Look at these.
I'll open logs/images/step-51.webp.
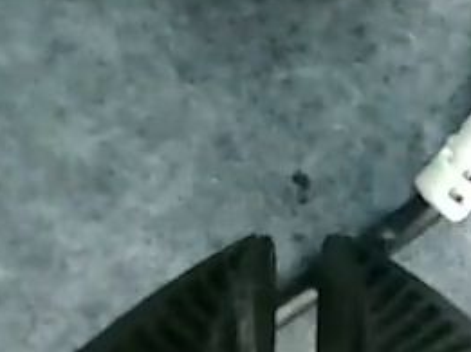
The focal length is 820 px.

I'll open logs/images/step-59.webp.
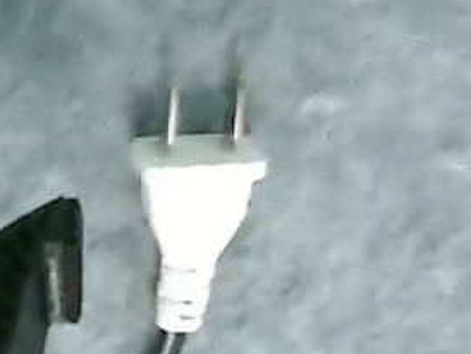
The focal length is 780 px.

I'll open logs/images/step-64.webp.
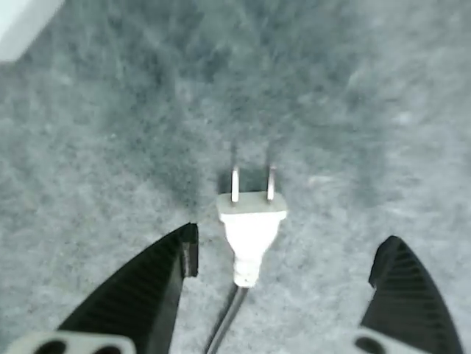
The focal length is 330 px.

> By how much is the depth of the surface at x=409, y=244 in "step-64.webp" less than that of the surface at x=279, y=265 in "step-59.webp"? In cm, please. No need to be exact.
3 cm
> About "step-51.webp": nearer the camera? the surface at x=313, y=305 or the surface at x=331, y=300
the surface at x=331, y=300
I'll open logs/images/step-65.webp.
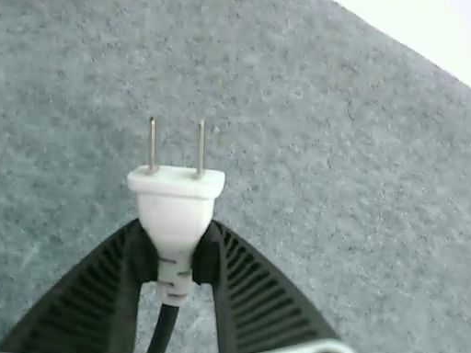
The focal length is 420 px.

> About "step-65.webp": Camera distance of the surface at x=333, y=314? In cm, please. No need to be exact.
25 cm
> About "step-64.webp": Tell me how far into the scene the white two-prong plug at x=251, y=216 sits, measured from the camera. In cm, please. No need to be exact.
12 cm
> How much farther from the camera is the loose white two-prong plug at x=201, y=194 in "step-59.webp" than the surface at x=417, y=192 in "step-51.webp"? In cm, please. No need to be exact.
2 cm
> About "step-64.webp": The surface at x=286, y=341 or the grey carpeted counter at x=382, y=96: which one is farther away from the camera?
the surface at x=286, y=341
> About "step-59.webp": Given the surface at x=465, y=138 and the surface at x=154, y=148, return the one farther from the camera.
the surface at x=465, y=138
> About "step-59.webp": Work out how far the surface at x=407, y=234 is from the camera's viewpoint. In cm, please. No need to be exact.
19 cm
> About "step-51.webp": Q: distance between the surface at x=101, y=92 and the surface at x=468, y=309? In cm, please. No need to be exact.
7 cm
